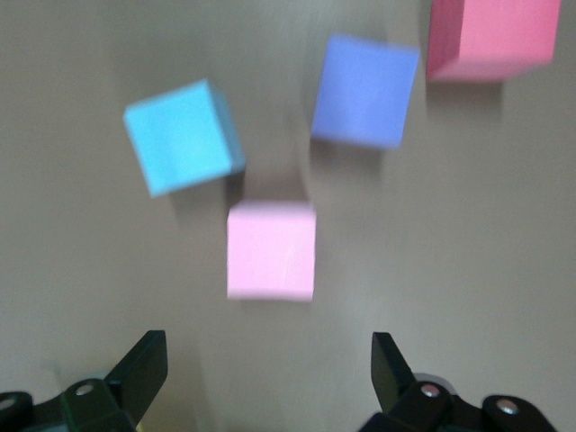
Q: right of the claw: the red cube at (490, 35)?
A: Yes
Q: how much do we shift the wrist sideways to center the fingers on the purple cube at (365, 91)
Report lengths in cm. A rough figure will do.
A: Right: 6cm
Q: The purple cube at (365, 91): still ahead of the fingertips after they advance 10cm in the direction they face?
A: No
Q: Which direction and how far sideways to align the fingertips with the light blue cube at (183, 135), in cm? A rough figure will do.
A: Left: 6cm
Q: Do you know how far the fingertips are from the pink cube at (269, 250), in cm? A rough figure will do.
A: Around 10cm
Q: What is the forward (approach-axis) distance from the jaw tips to the red cube at (490, 35), in cm? A rough figure will do.
A: Around 7cm
